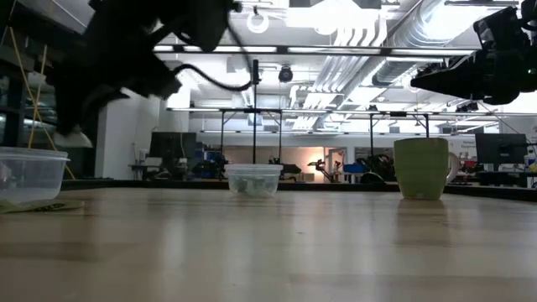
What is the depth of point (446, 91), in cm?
40.4
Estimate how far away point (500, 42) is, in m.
0.363
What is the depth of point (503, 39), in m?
0.361
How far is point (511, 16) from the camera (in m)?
0.338
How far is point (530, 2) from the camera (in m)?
0.385
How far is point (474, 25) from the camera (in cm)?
40.1
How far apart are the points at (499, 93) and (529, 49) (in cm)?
9.9
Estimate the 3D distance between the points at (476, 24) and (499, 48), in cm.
5.4
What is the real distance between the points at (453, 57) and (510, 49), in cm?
10.2
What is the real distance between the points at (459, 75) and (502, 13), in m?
0.084
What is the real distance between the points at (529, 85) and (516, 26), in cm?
8.3
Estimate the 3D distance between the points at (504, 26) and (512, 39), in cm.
2.3
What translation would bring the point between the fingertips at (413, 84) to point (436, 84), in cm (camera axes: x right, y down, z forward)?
2.4, 0.5, -2.1
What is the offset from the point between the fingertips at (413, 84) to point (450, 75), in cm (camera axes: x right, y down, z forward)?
3.7, -0.5, -3.1
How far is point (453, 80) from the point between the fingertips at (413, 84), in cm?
5.2
